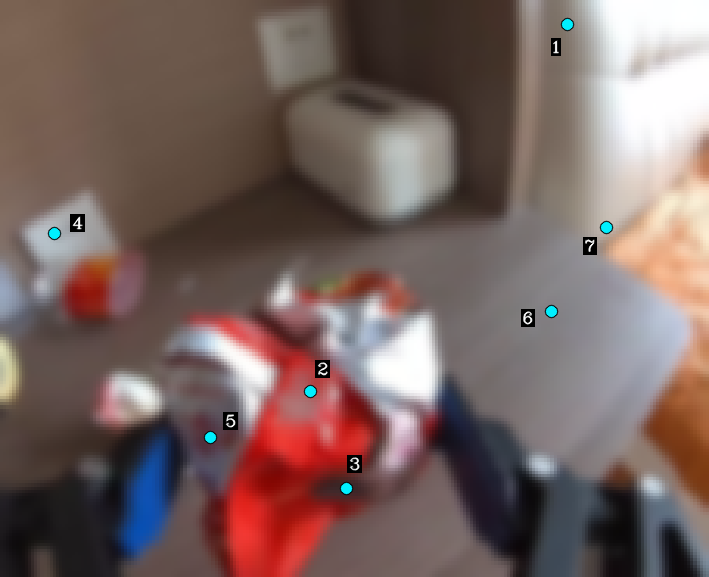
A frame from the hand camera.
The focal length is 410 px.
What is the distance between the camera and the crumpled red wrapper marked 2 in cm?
Roughly 8.6 cm
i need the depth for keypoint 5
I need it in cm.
Roughly 8.0 cm
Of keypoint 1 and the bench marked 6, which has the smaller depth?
The bench marked 6
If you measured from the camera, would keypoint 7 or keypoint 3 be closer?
Keypoint 3
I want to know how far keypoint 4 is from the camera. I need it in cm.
Roughly 32.7 cm
